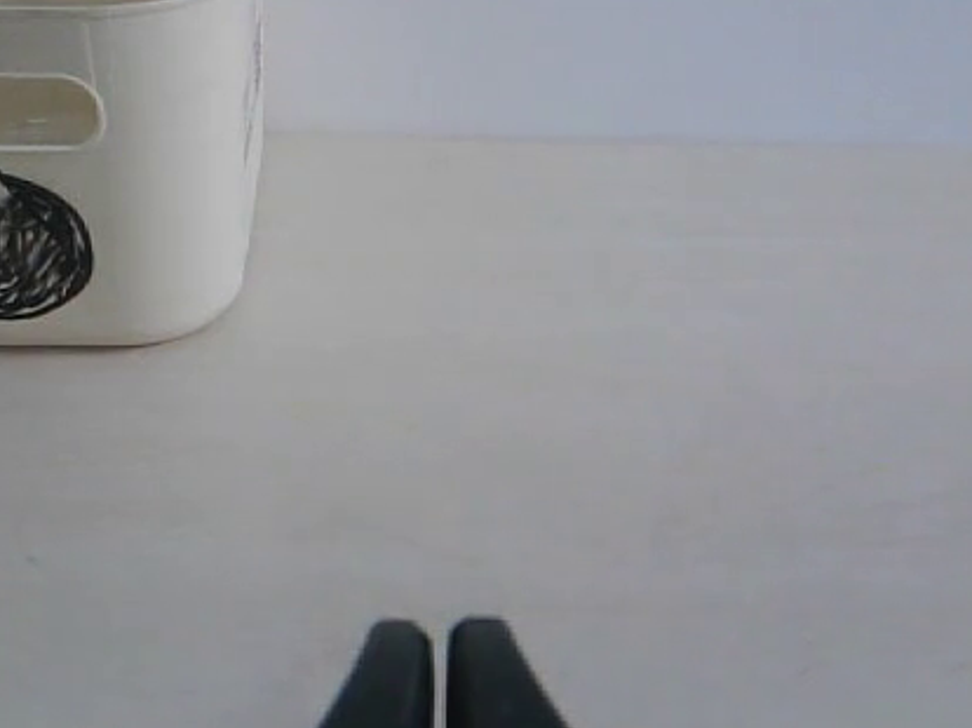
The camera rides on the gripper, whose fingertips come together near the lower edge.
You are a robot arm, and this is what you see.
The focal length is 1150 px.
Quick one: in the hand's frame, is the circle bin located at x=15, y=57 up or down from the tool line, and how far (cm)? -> up 4.0 cm
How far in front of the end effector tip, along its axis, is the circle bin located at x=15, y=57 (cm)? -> roughly 30.7 cm
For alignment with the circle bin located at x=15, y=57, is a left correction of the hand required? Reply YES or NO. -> YES
